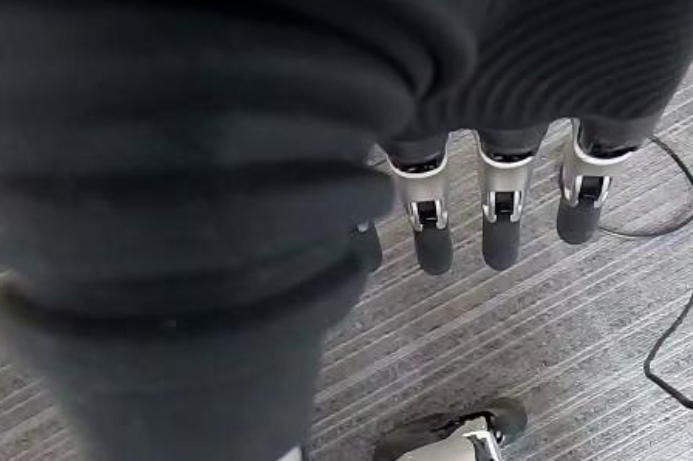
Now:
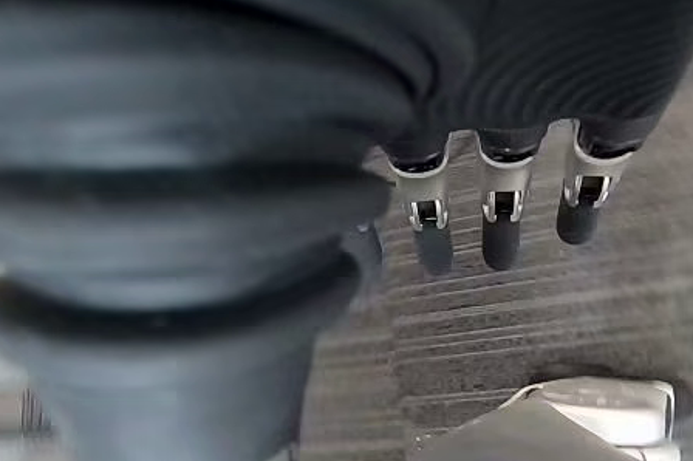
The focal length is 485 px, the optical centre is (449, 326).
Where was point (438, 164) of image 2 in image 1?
on the gripper
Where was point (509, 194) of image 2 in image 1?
on the gripper
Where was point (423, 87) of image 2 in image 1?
on the gripper
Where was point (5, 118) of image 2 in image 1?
on the gripper
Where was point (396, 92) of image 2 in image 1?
on the gripper
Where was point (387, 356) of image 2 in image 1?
out of view
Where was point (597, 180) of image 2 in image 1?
on the gripper
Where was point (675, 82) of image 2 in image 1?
on the gripper
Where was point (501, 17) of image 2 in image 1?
on the gripper
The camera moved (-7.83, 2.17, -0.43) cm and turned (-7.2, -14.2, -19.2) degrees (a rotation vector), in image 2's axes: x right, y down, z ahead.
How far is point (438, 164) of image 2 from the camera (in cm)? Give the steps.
Same point in image 1: it moves with the camera, so can't triangulate
Depth ≈ 14.5 cm
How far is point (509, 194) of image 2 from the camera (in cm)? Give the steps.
Same point in image 1: it moves with the camera, so can't triangulate
Depth ≈ 19.5 cm
